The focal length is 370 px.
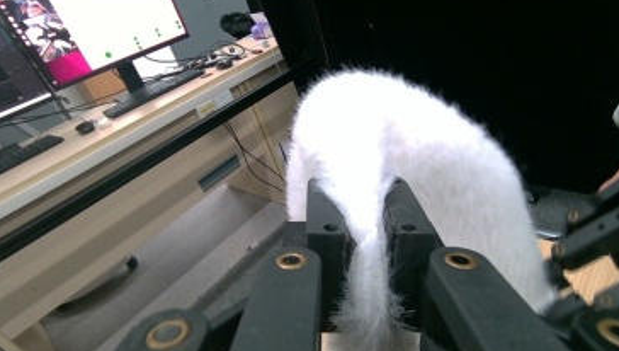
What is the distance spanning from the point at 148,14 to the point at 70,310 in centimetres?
136.3

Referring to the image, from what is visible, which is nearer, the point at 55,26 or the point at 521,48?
the point at 521,48

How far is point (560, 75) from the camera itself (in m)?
1.09

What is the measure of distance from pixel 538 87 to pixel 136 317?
1714 mm

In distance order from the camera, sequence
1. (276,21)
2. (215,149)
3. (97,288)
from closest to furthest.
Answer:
(276,21)
(215,149)
(97,288)

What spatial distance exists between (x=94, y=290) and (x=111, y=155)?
881mm

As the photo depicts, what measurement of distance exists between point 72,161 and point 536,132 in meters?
1.52

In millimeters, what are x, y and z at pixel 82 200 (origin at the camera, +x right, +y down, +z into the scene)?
(-567, 62, 927)

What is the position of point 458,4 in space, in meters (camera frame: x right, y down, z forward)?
(0.469, -0.539, 1.155)

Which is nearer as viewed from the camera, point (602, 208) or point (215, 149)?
point (602, 208)

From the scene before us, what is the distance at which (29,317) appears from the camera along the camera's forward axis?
3.885 feet

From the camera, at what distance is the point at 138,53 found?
62.23 inches

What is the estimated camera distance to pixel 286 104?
5.867ft

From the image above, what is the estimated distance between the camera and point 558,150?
4.003 feet

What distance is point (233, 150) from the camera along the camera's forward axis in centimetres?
161.7

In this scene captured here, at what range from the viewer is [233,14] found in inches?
93.20

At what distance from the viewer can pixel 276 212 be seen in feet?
6.06

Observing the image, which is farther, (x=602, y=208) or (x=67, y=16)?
(x=67, y=16)

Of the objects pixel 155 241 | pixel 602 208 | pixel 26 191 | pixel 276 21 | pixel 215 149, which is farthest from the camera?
pixel 155 241

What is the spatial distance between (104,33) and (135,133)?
1.681 feet

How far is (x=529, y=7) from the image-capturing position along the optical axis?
3.392 ft

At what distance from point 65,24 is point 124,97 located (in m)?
0.33

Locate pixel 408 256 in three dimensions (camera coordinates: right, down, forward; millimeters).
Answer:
(21, 17, 78)
